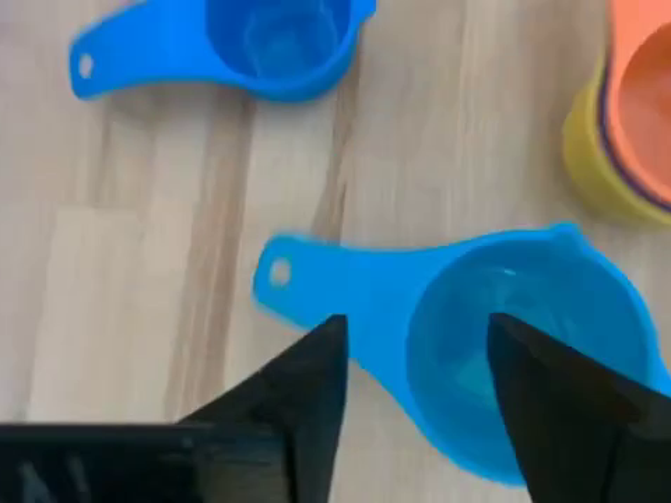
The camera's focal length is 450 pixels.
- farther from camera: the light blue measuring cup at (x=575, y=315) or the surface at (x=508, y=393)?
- I think the light blue measuring cup at (x=575, y=315).
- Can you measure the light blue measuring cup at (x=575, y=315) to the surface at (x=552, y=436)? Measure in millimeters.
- Around 114mm.
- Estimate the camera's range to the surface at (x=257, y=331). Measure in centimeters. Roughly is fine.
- About 21cm.
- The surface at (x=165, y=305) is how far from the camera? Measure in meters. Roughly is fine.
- Its depth is about 0.22m.
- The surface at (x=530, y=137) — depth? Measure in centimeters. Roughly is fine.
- Maybe 20cm.
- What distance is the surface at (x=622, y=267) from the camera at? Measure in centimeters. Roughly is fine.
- Roughly 19cm from the viewpoint.
